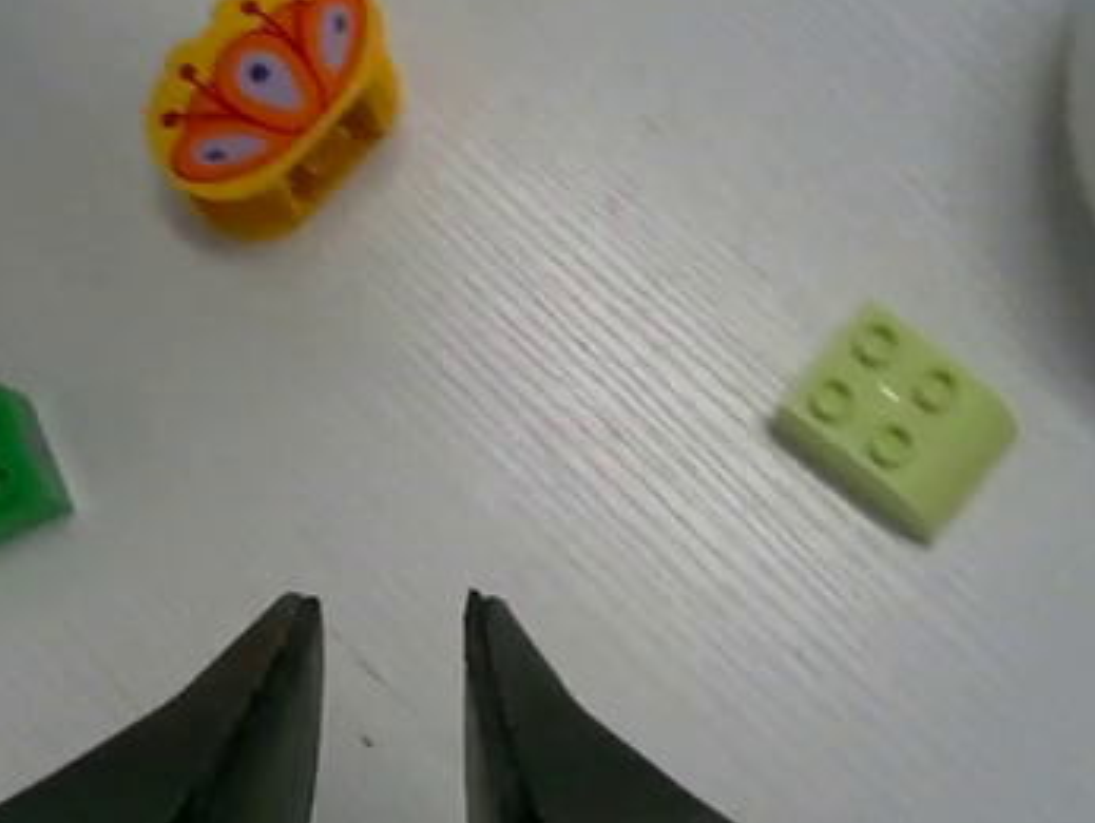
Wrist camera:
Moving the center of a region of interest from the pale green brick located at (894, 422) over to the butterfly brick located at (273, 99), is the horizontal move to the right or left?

Left

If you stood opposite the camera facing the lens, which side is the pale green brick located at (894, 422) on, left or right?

Left

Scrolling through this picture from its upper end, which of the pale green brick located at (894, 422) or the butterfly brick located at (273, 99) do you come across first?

The butterfly brick

